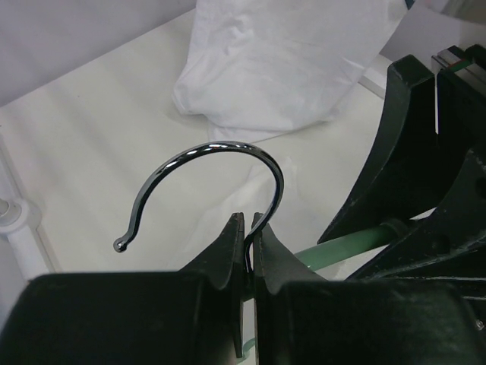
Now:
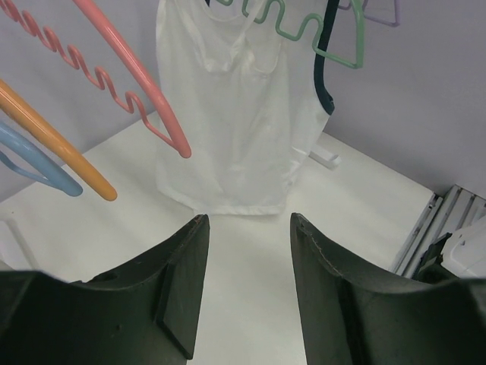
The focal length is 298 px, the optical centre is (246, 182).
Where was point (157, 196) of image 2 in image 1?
[167, 119]
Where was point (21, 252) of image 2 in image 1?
[4, 171]
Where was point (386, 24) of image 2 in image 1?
out of view
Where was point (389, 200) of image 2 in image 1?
hidden
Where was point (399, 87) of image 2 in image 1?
out of view
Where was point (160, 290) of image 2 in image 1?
on the gripper
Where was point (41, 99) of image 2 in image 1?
out of view
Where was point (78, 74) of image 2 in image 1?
out of view
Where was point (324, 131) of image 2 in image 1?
[383, 55]
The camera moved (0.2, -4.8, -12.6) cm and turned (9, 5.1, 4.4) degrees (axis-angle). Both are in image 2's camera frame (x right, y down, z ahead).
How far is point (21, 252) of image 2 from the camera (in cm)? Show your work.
In image 1: (4, 171)
Lens distortion: small
Without the rotation = (4, 171) rotated by (-9, -5.1, -4.4) degrees = (-45, 241)
Shift in x = -45 − 21 = -66 px
Pixels from centre = -45 − 246 = -291 px
Depth = (focal length × move right − pixels from centre × move ahead) / shift = (298 × 0.2 − (-291) × (-12.6)) / (-66) = (59.6 − 3666.6) / (-66) = -3607 / (-66) = 54.7 cm
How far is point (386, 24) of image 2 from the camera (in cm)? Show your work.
In image 1: out of view, so can't triangulate
Estimated depth ≈ 54.8 cm
